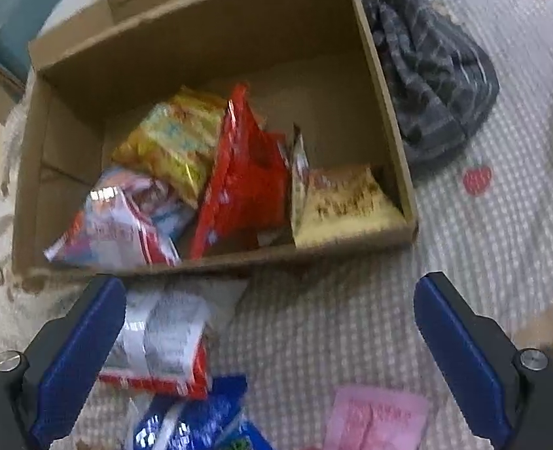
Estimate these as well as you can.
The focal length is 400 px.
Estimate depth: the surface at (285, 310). around 26.6 centimetres
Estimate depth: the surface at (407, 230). around 19.6 centimetres
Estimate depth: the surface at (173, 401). around 23.2 centimetres
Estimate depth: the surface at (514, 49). around 27.4 centimetres
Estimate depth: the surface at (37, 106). around 29.6 centimetres
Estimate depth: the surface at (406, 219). around 20.2 centimetres
